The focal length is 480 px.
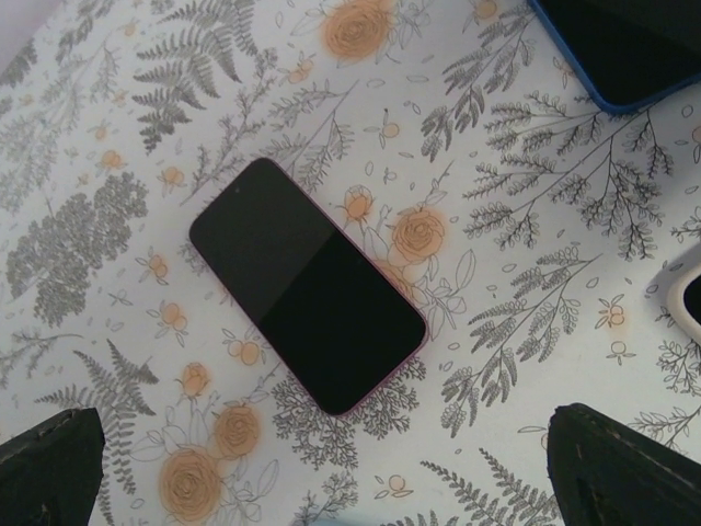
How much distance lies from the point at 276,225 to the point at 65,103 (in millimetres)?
228

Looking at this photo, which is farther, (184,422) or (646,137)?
(184,422)

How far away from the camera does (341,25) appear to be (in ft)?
0.990

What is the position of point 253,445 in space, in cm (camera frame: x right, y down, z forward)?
(-5.3, 9.9, 25.3)

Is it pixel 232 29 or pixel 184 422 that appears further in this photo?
pixel 232 29

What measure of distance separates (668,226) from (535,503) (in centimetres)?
13.9

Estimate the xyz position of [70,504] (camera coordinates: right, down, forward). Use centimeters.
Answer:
(-5.0, 4.3, 8.1)

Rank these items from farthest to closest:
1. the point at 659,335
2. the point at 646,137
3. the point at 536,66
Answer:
the point at 536,66 → the point at 646,137 → the point at 659,335

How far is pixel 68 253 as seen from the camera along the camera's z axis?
32.0 centimetres

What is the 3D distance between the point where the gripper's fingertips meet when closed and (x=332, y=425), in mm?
158

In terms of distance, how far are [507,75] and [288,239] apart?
150mm

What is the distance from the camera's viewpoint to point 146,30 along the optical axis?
35.0 centimetres

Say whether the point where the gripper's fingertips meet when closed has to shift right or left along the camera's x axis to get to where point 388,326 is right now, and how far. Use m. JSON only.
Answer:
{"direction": "right", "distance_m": 0.024}

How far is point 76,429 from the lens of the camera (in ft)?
0.271

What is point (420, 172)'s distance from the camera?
0.265 m

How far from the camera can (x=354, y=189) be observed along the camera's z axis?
10.76 inches

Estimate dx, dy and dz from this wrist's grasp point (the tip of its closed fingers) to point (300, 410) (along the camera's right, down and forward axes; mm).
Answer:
(-21, 44, 156)

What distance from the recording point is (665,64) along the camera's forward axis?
0.237 meters

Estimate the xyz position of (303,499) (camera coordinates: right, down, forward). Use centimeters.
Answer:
(-2.4, 12.0, 23.9)

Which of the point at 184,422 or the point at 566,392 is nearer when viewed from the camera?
the point at 566,392

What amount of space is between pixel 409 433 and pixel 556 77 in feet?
0.655

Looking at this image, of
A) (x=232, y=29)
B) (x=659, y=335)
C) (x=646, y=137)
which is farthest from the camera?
(x=232, y=29)

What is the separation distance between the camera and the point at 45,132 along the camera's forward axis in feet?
1.166

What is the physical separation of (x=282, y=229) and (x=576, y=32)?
7.32 inches

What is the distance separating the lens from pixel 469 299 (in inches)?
9.53

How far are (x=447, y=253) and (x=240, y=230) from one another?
0.118 meters

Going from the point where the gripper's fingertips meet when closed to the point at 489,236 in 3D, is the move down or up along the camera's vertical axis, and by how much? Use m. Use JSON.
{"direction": "up", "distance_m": 0.048}
